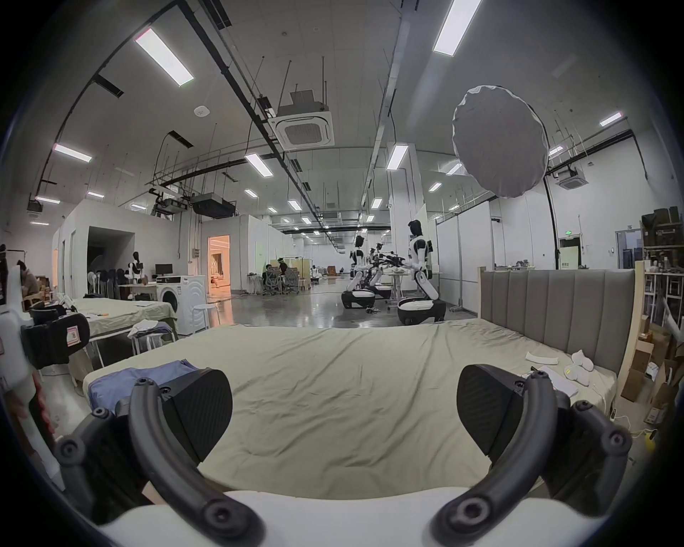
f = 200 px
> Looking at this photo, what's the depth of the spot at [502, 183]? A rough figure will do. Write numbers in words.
one hundred nine centimetres
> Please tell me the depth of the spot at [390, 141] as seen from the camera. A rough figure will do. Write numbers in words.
six hundred six centimetres
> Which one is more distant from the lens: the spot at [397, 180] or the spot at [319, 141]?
the spot at [397, 180]
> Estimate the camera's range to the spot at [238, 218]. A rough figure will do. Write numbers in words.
seven hundred twenty-four centimetres
